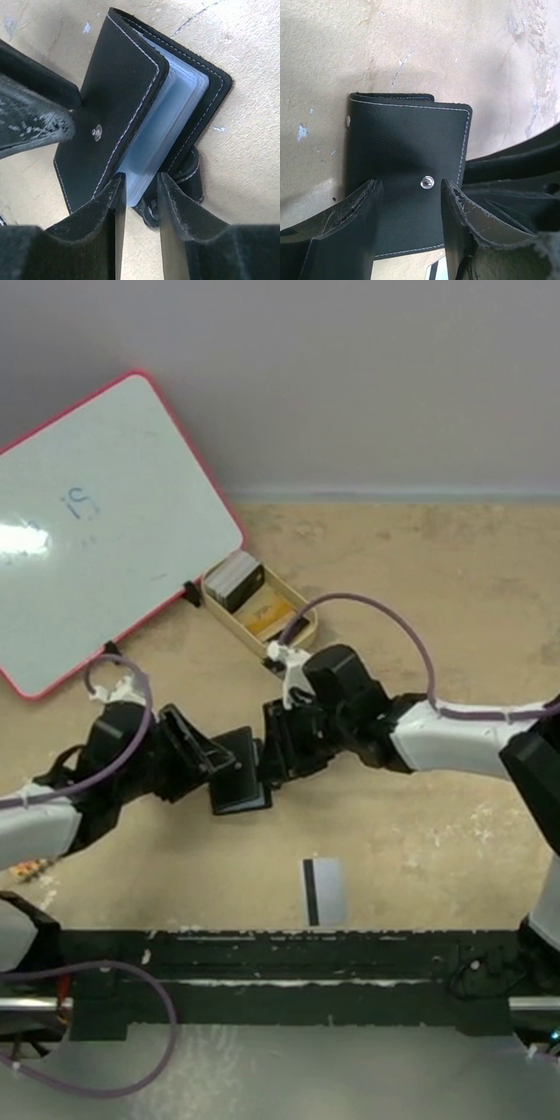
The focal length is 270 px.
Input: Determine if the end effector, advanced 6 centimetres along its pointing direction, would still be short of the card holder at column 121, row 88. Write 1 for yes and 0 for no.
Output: 0
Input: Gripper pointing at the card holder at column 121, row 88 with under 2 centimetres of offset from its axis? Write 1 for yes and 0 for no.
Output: 0
